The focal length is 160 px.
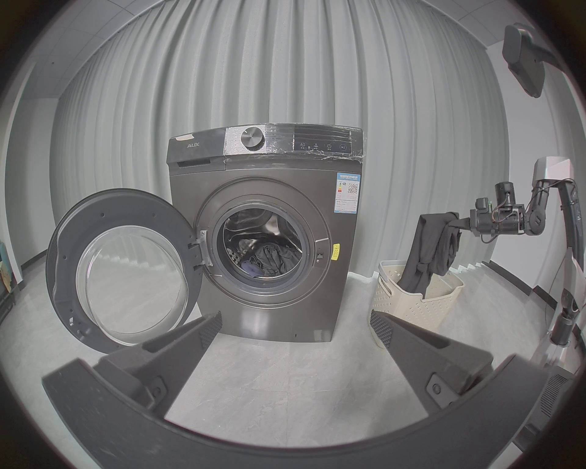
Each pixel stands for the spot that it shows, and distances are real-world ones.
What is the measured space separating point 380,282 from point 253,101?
1.161 m

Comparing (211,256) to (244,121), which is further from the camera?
(244,121)

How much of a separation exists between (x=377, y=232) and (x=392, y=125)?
71.4cm

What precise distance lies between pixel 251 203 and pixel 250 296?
0.351m

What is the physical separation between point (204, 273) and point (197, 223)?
18.9 cm

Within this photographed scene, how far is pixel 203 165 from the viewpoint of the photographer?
40.1 cm

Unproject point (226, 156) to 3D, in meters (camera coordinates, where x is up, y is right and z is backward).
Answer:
(0.208, -0.180, -0.385)

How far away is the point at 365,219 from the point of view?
1026mm

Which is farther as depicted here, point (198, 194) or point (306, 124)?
point (198, 194)

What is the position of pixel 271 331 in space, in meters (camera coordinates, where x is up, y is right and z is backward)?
(-0.431, -0.095, -0.625)

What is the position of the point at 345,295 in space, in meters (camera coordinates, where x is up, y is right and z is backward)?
(-0.407, 0.341, -0.971)

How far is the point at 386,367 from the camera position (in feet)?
1.604

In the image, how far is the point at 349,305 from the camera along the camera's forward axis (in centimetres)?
88.1

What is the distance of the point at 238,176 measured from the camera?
1.342ft

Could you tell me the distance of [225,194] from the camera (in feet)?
1.447

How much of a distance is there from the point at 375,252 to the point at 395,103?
1.018 m

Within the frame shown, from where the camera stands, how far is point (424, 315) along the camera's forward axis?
489 mm

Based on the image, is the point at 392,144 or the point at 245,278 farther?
the point at 392,144

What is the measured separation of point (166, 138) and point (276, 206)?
1.053 m

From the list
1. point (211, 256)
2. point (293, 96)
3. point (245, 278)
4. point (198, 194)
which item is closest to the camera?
point (198, 194)

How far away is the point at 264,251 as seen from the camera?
0.685 meters

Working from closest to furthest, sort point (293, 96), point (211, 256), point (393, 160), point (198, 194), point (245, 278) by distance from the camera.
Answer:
1. point (198, 194)
2. point (211, 256)
3. point (245, 278)
4. point (293, 96)
5. point (393, 160)

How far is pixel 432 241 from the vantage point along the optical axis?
40.7 cm
